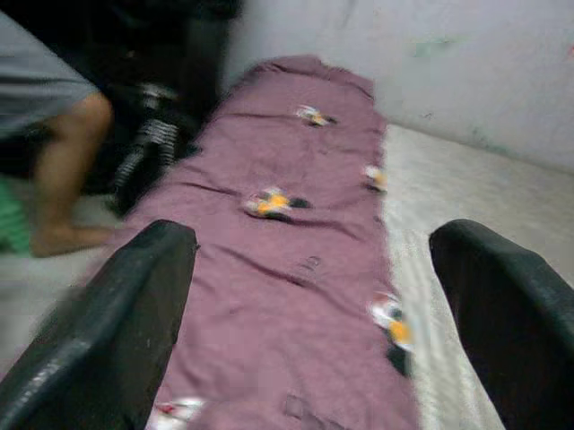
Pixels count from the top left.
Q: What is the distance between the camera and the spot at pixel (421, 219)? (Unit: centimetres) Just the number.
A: 85.5
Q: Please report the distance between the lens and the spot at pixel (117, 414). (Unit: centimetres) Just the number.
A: 6.2
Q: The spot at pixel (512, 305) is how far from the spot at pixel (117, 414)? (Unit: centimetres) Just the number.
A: 7.3
